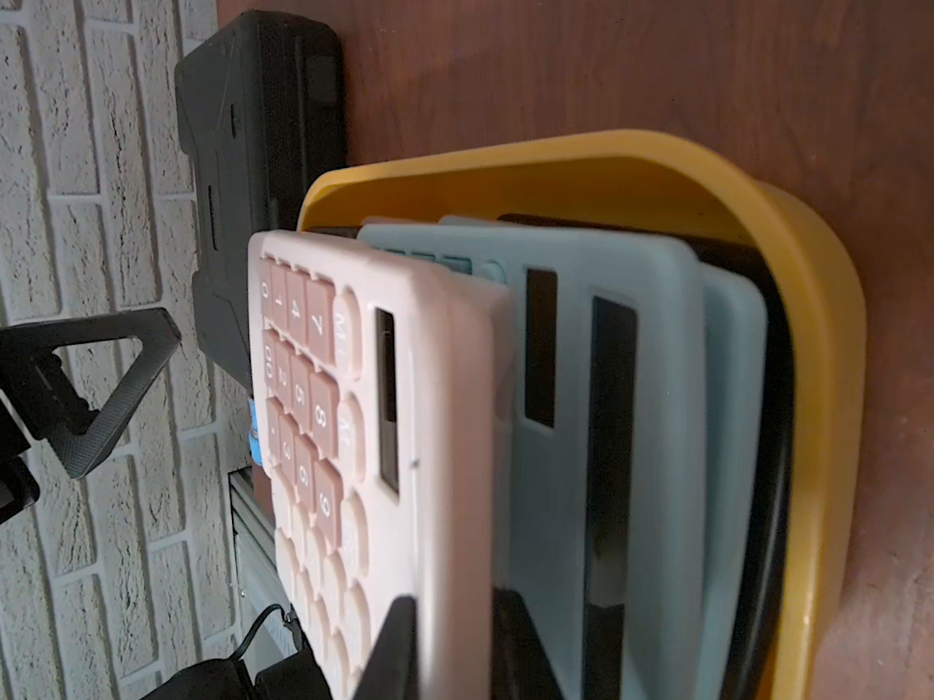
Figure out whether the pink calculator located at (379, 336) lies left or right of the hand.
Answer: Left.
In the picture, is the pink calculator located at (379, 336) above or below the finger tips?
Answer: Above.
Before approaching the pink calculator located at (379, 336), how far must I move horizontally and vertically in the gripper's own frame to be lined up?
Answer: Left 2 cm, up 4 cm.
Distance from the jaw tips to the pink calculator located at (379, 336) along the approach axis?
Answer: 3 cm.
